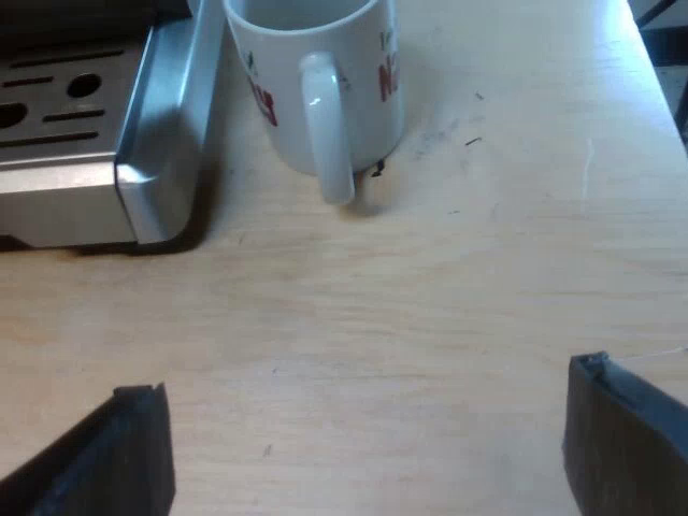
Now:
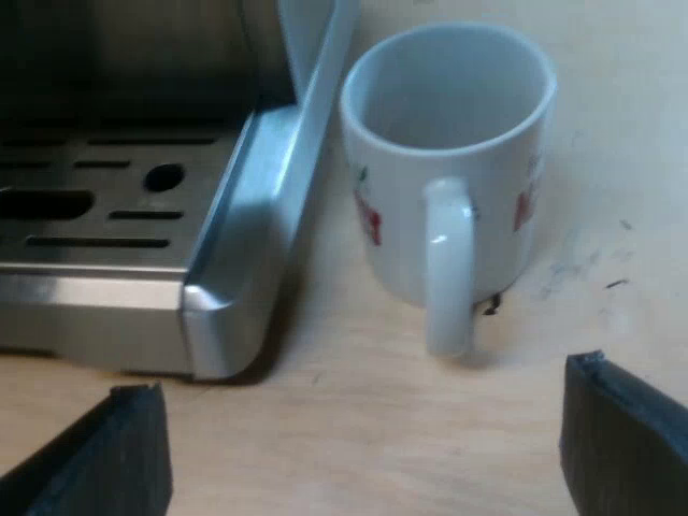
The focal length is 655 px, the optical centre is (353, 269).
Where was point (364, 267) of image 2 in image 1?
[270, 152]
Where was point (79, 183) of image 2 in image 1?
[10, 98]
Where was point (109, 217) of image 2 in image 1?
[42, 121]
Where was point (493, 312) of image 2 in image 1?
[379, 174]
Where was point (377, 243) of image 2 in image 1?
[275, 124]
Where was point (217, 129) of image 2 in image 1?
[124, 43]
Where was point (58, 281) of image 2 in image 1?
[6, 174]
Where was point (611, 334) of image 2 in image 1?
[469, 178]
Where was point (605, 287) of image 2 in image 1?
[464, 145]
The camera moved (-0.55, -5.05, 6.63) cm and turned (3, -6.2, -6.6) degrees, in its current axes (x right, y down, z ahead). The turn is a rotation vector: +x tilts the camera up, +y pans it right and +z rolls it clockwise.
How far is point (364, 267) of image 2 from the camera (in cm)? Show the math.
Match in image 1: (270, 152)
Lens distortion: small
With the camera's turn undone = (270, 152) rotated by (-3, 6.2, 6.6) degrees = (353, 183)
Shift in y = 183 - 267 = -84 px
Pixels from centre = 183 - 269 = -86 px
Depth = (focal length * move down - pixels from centre * move ahead) / shift = (655 * (-5.05) - (-86) * 6.63) / (-84) = (-3307.75 - (-570.18)) / (-84) = -2737.57 / (-84) = 32.6 cm
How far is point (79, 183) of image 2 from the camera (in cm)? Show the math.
Match in image 1: (10, 98)
Lens distortion: small
With the camera's turn undone = (10, 98) rotated by (-3, 6.2, 6.6) degrees = (118, 109)
Shift in y = 109 - 183 = -74 px
Pixels from centre = 109 - 269 = -160 px
Depth = (focal length * move down - pixels from centre * move ahead) / shift = (655 * (-5.05) - (-160) * 6.63) / (-74) = (-3307.75 - (-1060.8)) / (-74) = -2246.95 / (-74) = 30.4 cm
